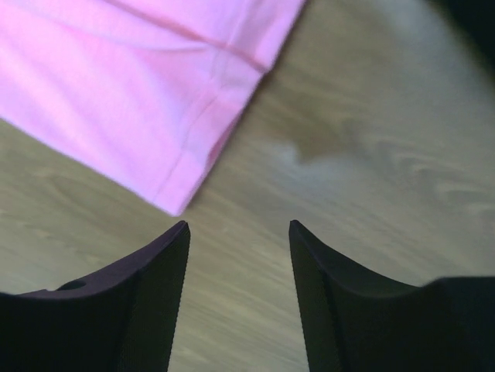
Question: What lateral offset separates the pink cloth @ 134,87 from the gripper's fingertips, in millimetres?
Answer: Just about 56 mm left.

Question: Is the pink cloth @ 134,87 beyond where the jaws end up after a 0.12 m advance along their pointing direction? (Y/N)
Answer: N.

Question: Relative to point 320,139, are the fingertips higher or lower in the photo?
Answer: The fingertips are lower in the photo.

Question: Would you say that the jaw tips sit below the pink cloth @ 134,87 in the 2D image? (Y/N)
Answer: Y.

